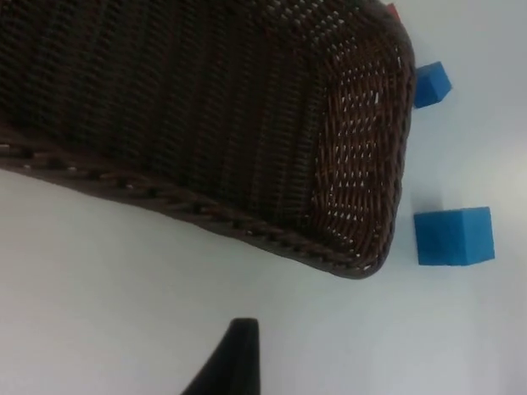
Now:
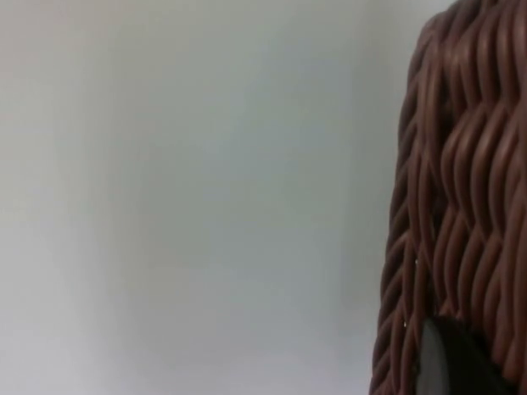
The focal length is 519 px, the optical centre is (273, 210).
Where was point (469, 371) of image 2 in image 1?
on the gripper
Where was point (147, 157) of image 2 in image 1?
out of view
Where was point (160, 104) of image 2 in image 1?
out of view
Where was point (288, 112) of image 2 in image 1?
out of view
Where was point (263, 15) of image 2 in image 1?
out of view
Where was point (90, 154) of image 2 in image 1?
out of view
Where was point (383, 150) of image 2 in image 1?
out of view
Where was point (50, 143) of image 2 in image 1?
out of view
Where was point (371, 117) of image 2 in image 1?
out of view
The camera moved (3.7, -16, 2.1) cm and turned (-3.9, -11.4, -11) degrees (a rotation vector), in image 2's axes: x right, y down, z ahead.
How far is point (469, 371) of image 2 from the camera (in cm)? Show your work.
In image 1: it moves with the camera, so can't triangulate
Depth ≈ 12.0 cm
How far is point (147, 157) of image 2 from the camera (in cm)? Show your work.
In image 1: out of view, so can't triangulate
Depth ≈ 27.9 cm
